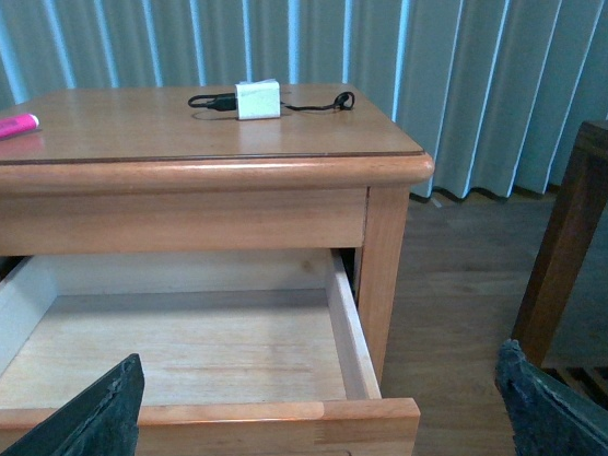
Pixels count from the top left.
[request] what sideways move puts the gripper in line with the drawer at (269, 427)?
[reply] left by 0.5 in
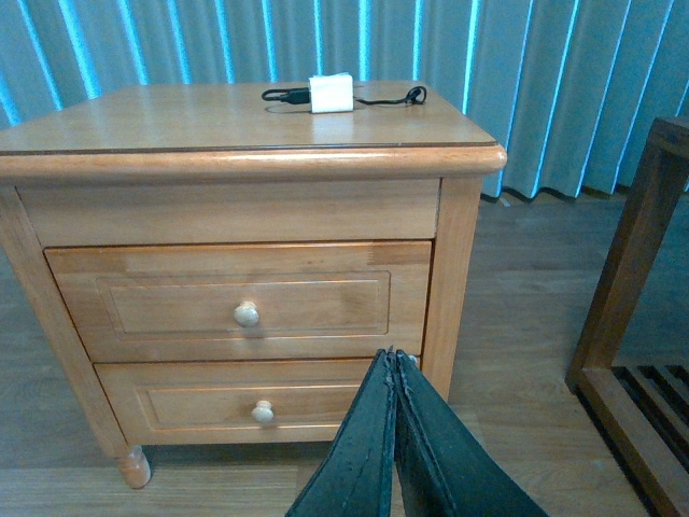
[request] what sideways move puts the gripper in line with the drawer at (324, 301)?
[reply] left by 1.2 in
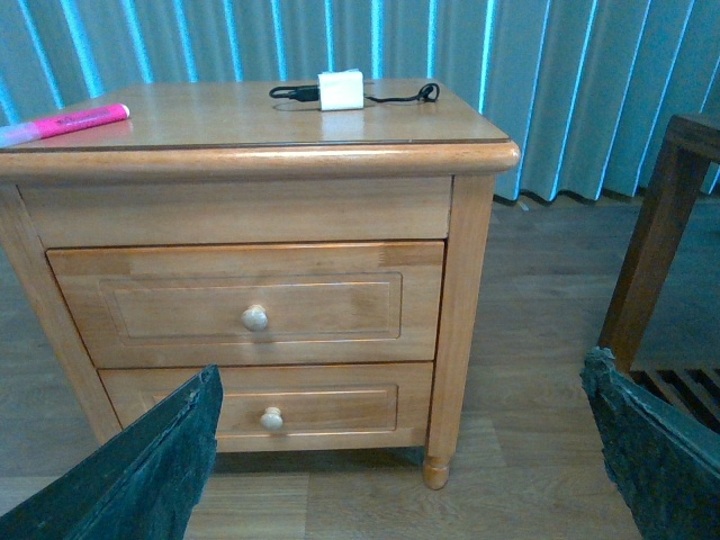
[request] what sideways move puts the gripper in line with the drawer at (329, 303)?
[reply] left by 1.6 in
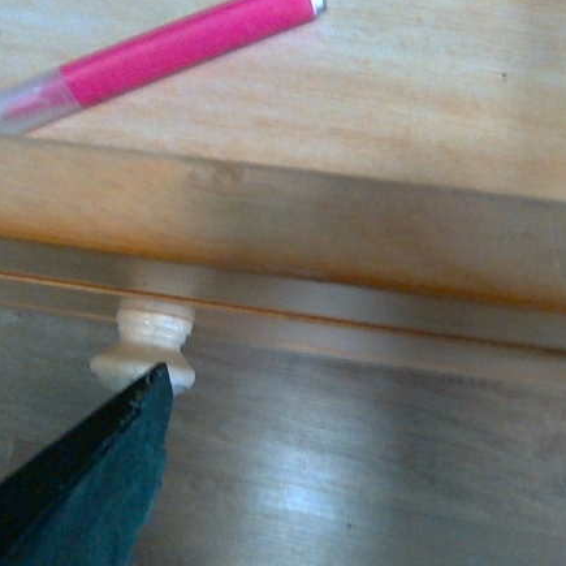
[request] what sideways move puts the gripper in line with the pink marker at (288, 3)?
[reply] left by 0.9 in
